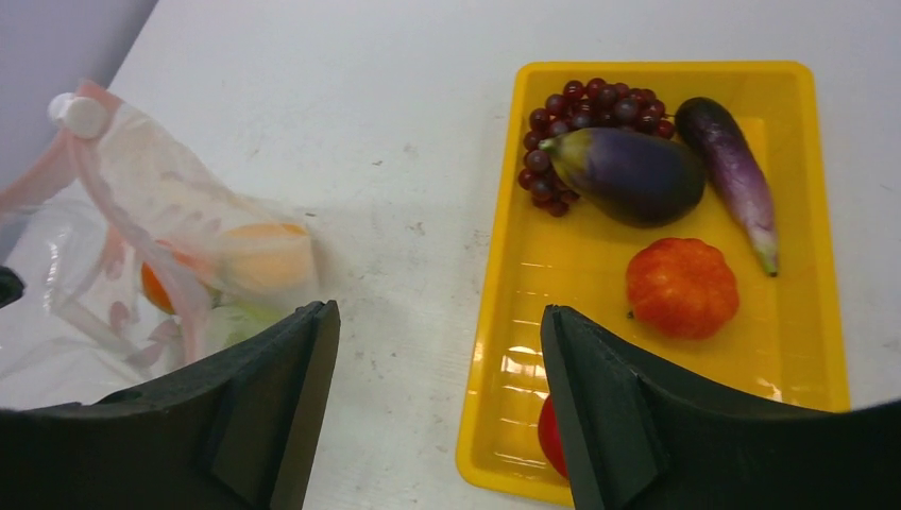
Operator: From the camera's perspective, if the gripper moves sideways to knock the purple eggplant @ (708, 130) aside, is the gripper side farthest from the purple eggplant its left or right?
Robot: Left
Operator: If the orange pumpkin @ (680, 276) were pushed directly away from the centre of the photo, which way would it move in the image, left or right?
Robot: Right
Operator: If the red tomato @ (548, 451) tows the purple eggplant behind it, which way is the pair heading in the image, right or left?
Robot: Left
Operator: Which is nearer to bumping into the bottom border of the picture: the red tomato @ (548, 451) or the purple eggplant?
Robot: The red tomato
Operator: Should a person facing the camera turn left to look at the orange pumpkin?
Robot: Yes
